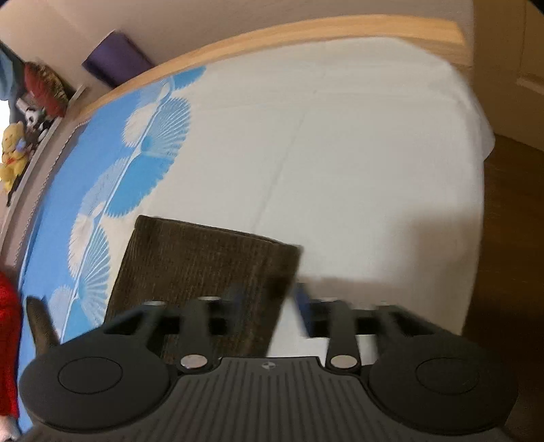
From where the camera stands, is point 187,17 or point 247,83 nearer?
point 247,83

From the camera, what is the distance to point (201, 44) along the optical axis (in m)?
0.75

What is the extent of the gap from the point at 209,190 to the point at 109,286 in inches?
7.89

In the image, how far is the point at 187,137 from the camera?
328 mm

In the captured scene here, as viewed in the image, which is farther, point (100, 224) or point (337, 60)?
point (100, 224)

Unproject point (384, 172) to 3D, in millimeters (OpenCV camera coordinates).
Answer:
(91, -45, 187)

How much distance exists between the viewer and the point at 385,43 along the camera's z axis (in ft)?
0.69

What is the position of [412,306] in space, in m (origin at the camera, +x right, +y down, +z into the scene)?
(0.094, 0.052, 0.145)

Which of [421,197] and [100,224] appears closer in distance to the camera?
[421,197]

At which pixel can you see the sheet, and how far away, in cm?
(340,169), 20.6 cm

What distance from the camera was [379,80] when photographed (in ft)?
0.70

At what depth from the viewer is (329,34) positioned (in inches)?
9.61

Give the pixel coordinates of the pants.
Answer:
(203,268)

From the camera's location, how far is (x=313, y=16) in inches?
20.50

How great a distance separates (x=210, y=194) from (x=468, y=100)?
0.921 feet

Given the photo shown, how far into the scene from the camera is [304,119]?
24.3 cm

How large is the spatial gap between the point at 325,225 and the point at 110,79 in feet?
3.83

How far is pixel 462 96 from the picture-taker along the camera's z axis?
0.16 meters

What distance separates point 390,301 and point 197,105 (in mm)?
363
